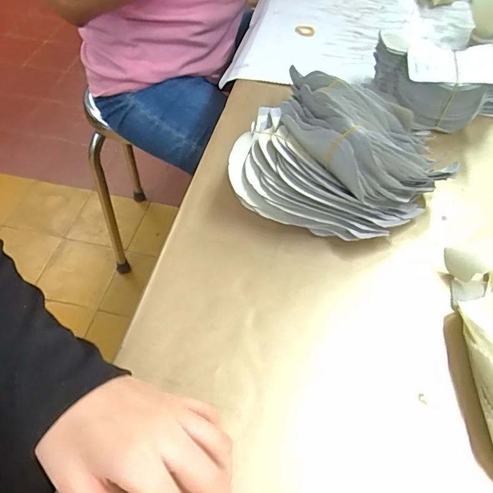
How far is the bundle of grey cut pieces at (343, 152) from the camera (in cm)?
39.7
